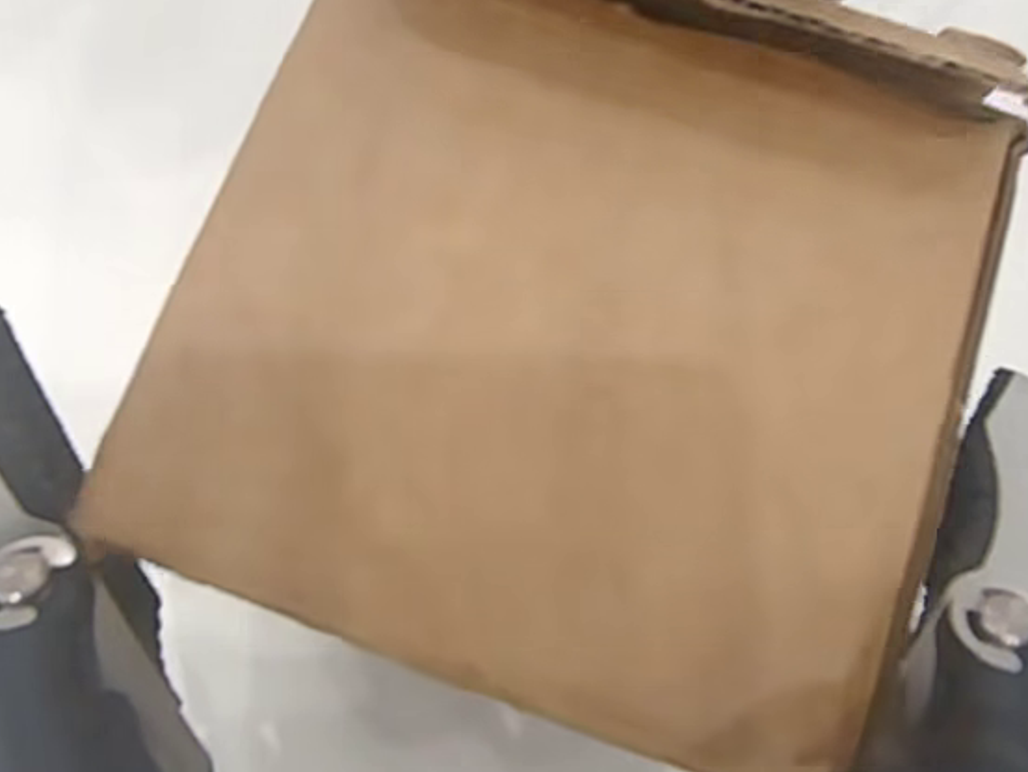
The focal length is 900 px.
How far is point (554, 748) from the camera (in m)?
0.157
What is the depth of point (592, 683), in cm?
8.6
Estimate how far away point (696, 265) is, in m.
0.097
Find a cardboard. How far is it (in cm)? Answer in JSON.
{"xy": [558, 358], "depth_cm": 9.4}
